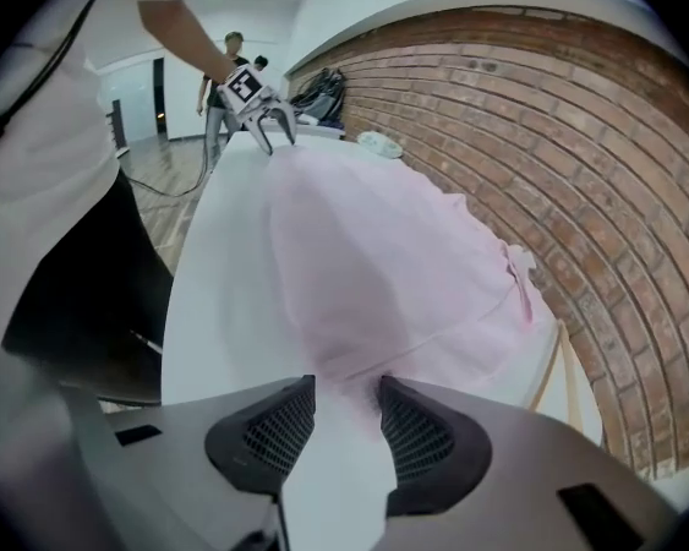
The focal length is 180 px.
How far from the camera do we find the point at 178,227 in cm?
122.1

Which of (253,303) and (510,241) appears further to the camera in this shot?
(510,241)

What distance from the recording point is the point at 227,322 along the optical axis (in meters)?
0.13

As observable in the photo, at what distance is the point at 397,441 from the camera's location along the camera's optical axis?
8.2cm

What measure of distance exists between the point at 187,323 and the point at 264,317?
0.06 m

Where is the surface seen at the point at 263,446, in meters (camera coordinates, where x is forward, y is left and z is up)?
(0.056, 0.034, -0.071)

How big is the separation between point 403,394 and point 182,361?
146 millimetres

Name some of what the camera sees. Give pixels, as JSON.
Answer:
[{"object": "brick wall", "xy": [537, 157]}]

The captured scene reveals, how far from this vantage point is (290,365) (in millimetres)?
120

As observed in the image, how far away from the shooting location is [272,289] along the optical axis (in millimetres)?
159

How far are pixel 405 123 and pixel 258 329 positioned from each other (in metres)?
0.88

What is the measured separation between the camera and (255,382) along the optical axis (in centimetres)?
10.5

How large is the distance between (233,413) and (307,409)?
5.0cm

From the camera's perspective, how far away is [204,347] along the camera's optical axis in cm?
11.0

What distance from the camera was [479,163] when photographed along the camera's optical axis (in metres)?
0.41

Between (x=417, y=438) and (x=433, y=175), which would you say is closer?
(x=417, y=438)

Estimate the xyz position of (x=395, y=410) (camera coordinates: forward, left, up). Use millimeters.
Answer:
(88, -29, -76)

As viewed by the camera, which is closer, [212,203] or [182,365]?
[182,365]
